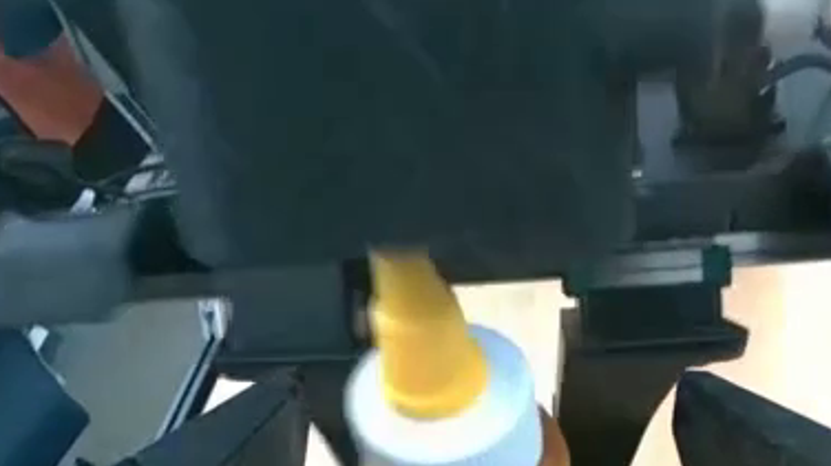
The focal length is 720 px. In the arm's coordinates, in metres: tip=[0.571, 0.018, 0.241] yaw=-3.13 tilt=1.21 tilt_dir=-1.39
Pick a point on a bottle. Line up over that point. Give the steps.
Bottle: pixel (465, 464)
Spot straight below the gripper: (494, 423)
Gap right in the image ≈ -0.002 m
Gap up in the image ≈ -0.011 m
Image right, in the arm's axes = (cos(yaw), sin(yaw)) = (cos(-3.13), sin(-3.13)) = (-1.000, -0.012)
Image up, in the arm's axes = (-sin(yaw), cos(yaw)) = (0.012, -1.000)
Move = gap right × image right + gap up × image up = -0.002 × (-1.000, -0.012) + (-0.011) × (0.012, -1.000) = (0.002, 0.011) m
Goal = tip + move = (0.571, 0.018) + (0.002, 0.011) = (0.573, 0.029) m
Distance to move = √(0.002² + 0.011²) = 0.011 m
Lined up before the move (within 0.02 m)? 0.011 < 0.02, so yes
